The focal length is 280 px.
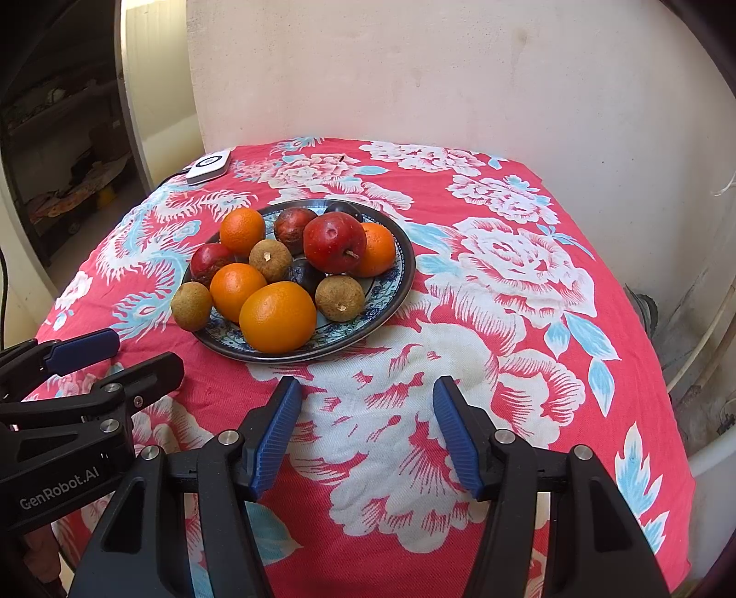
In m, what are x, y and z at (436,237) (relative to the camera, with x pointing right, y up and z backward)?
(0.052, 0.055, -0.210)

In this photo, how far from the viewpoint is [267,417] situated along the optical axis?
8.6 cm

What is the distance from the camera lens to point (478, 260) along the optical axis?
0.191 meters

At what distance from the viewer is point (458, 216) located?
0.767 ft

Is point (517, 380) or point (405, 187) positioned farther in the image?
point (405, 187)

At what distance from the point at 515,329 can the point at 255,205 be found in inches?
9.70

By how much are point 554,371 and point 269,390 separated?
5.89 inches

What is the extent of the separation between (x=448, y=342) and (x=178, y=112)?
5.982 ft

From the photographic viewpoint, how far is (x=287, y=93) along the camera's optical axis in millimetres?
329

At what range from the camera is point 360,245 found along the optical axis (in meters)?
0.133

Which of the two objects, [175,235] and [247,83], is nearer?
[175,235]

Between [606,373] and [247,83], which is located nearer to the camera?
[606,373]

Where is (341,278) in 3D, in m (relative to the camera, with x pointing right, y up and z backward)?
(-0.014, 0.015, -0.138)

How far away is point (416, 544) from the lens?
0.260 feet

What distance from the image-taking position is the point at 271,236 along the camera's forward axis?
0.204 m

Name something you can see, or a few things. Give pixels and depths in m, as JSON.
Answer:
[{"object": "red cloth", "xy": [529, 322], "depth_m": 0.151}]

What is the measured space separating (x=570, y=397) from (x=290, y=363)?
0.486ft

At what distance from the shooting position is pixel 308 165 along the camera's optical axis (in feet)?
1.031
